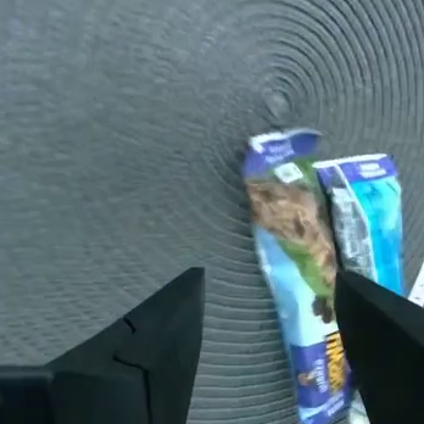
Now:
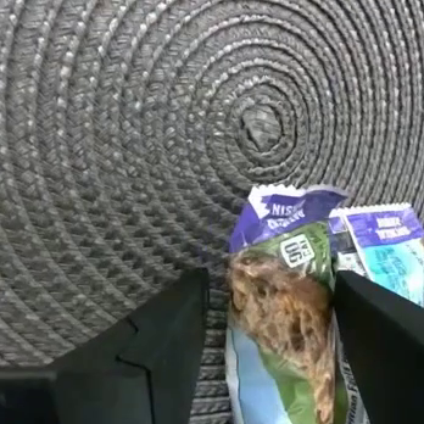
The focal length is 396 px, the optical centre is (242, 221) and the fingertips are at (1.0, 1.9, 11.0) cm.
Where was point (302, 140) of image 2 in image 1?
[306, 113]
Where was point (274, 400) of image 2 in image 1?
[294, 273]
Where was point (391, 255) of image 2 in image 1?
[372, 187]
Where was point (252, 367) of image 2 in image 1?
[275, 252]
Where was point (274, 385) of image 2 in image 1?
[293, 263]
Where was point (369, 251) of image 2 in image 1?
[355, 185]
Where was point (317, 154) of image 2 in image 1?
[316, 121]
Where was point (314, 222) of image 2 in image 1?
[302, 156]
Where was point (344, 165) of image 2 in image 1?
[336, 128]
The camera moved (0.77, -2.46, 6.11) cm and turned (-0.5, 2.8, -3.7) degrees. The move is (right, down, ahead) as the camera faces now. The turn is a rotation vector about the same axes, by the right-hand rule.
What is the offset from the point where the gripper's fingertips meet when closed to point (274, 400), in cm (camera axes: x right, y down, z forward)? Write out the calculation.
In image 1: (294, 273)
Lens distortion: small
Without the rotation = (294, 273) rotated by (0.5, -2.8, 3.7) degrees = (271, 272)
Shift in y = 272 - 400 = -128 px
Pixels from centre = 272 - 221 = 51 px
Depth = (focal length * move down - pixels from centre * move ahead) / shift = (396 * (-2.46) - 51 * 6.11) / (-128) = (-974.16 - 311.61) / (-128) = -1285.77 / (-128) = 10.0 cm
Right of the camera = (x - centre x) * depth / focal length = (274 - 242) * 10.0 / 396 = 0.8 cm
Down from the camera = (y - centre y) * depth / focal length = (400 - 221) * 10.0 / 396 = 4.5 cm
From the fingertips = (right, down, depth) - fingertips = (0.8, 4.5, 10.0) - (1.0, 1.9, 11.0) = (-0.2, 2.6, -1.0) cm
Would closing now pinch that exact spot? no
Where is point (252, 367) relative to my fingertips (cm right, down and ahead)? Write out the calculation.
In image 1: (275, 252)
Lens distortion: small
Without the rotation = (275, 252) rotated by (0.5, -2.8, 3.7) degrees = (254, 250)
Shift in y = 250 - 367 = -117 px
Pixels from centre = 250 - 221 = 29 px
Depth = (focal length * move down - pixels from centre * move ahead) / shift = (396 * (-2.46) - 29 * 6.11) / (-117) = (-974.16 - 177.19) / (-117) = -1151.35 / (-117) = 9.8 cm
Right of the camera = (x - centre x) * depth / focal length = (252 - 242) * 9.8 / 396 = 0.2 cm
Down from the camera = (y - centre y) * depth / focal length = (367 - 221) * 9.8 / 396 = 3.6 cm
From the fingertips = (right, down, depth) - fingertips = (0.2, 3.6, 9.8) - (1.0, 1.9, 11.0) = (-0.8, 1.7, -1.2) cm
Would closing now pinch that exact spot? maybe
